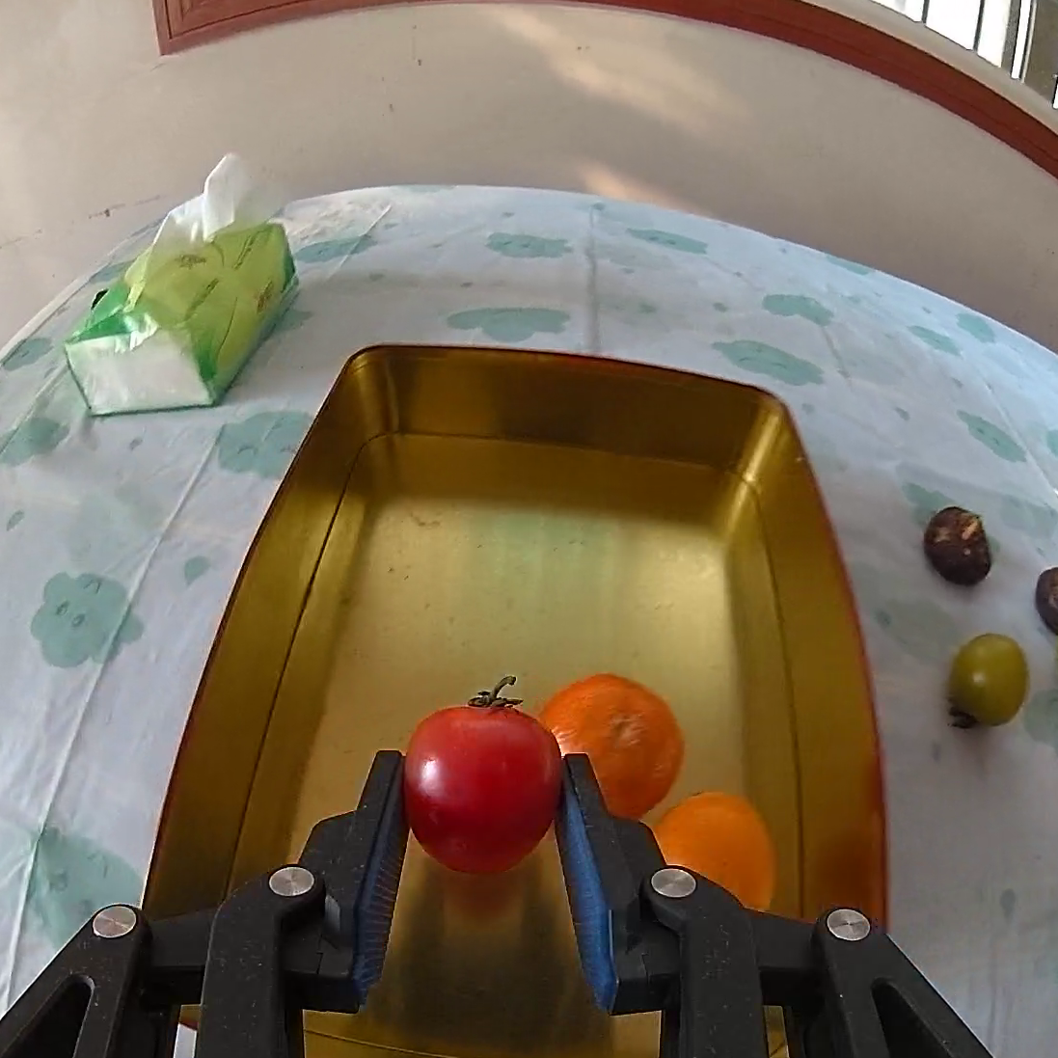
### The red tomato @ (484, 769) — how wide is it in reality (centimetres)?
3.4cm

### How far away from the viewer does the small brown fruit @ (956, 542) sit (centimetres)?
20.8cm

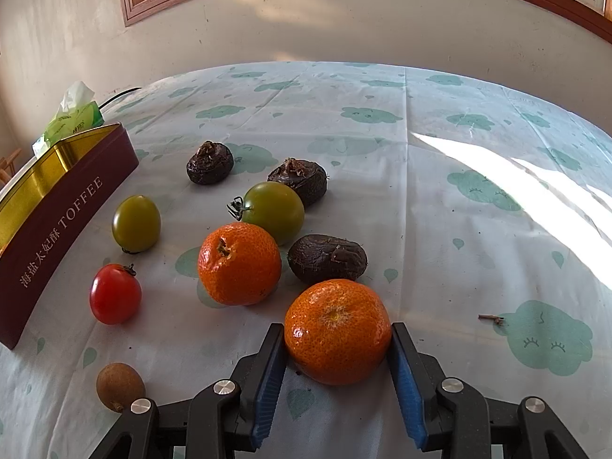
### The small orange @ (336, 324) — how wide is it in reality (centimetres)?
3.9cm

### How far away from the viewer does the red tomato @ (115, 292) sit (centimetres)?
11.7cm

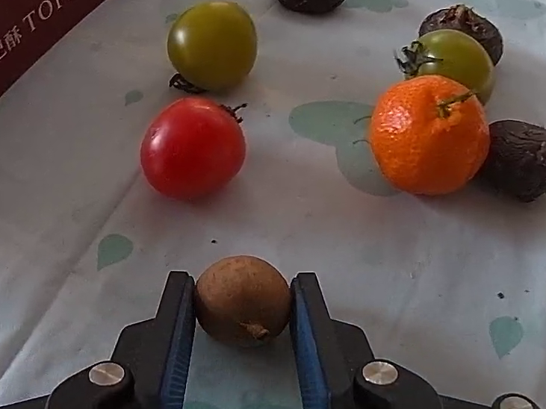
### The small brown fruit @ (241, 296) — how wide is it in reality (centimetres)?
2.4cm

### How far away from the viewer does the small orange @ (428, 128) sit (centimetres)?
12.7cm

